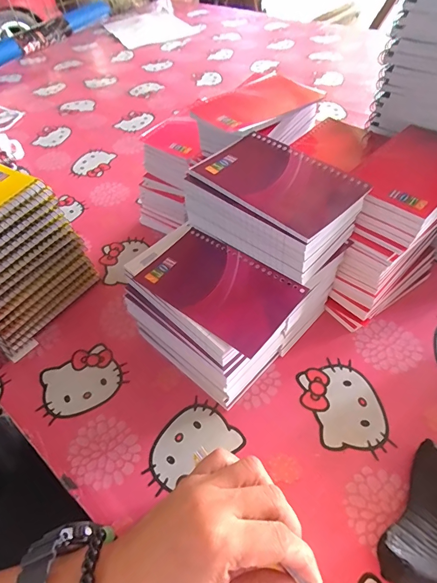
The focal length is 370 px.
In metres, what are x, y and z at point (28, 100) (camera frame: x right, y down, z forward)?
(-0.467, -0.470, 0.911)

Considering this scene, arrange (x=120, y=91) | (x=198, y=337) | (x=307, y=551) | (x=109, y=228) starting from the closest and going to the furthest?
(x=307, y=551)
(x=198, y=337)
(x=109, y=228)
(x=120, y=91)

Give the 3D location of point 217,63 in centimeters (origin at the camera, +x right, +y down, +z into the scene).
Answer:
(-0.3, -58.2, 94.8)

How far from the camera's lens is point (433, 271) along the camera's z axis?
45.0 centimetres

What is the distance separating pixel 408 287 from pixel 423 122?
0.571ft

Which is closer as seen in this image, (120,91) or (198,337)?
(198,337)

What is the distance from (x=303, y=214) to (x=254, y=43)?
0.970m

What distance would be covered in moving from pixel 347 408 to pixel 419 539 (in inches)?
4.30

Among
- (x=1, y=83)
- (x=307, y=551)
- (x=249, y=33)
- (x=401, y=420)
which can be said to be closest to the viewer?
(x=307, y=551)

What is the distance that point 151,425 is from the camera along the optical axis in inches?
14.03

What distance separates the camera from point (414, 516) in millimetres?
284

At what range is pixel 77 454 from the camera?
0.344 meters

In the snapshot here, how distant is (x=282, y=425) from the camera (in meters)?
0.346

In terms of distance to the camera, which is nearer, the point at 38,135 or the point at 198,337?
the point at 198,337

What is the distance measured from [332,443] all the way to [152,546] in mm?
188

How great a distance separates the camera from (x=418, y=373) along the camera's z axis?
0.369 metres

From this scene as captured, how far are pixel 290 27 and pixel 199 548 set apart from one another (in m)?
1.284

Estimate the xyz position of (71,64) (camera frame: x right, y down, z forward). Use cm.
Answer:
(-40.0, -61.8, 100.8)

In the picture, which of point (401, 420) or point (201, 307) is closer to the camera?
point (201, 307)

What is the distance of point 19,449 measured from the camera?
35.04 inches

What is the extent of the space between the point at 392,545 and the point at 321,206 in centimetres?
25.2

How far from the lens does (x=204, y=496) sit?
213mm

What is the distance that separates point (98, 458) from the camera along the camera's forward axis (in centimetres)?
34.1
